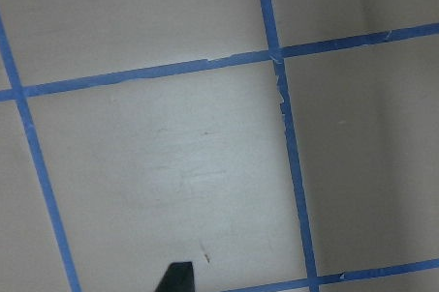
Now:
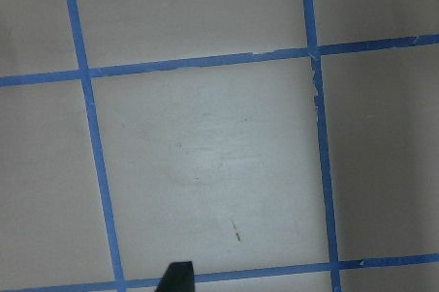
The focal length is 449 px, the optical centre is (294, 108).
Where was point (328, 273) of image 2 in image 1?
[306, 289]
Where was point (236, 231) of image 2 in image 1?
[205, 252]
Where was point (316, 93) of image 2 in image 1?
[281, 99]
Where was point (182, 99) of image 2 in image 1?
[132, 114]
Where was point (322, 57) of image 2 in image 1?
[285, 60]
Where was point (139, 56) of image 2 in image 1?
[78, 70]
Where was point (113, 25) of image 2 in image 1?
[46, 37]
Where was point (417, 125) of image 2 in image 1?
[394, 128]
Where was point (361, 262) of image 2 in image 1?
[342, 276]
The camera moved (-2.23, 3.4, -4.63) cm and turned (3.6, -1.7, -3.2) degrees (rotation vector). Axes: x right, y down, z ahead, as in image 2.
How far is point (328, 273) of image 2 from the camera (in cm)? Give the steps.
Match in image 1: (306, 289)
Lens distortion: small
Corrected for the turn = (306, 289) rotated by (-3.6, 1.7, 3.2) degrees = (309, 324)
Shift in y = 324 - 273 = 51 px
Pixels from centre = 324 - 108 = 216 px
Depth = (focal length * move down - pixels from centre * move ahead) / shift = (449 * 3.4 - 216 * (-4.63)) / 51 = (1526.6 - (-1000.08)) / 51 = 2526.68 / 51 = 49.5 cm
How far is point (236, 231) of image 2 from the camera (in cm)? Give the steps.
Match in image 1: (205, 252)
Lens distortion: small
Corrected for the turn = (205, 252) rotated by (-3.6, 1.7, 3.2) degrees = (208, 278)
Shift in y = 278 - 231 = 47 px
Pixels from centre = 278 - 108 = 170 px
Depth = (focal length * move down - pixels from centre * move ahead) / shift = (449 * 3.4 - 170 * (-4.63)) / 47 = (1526.6 - (-787.1)) / 47 = 2313.7 / 47 = 49.2 cm
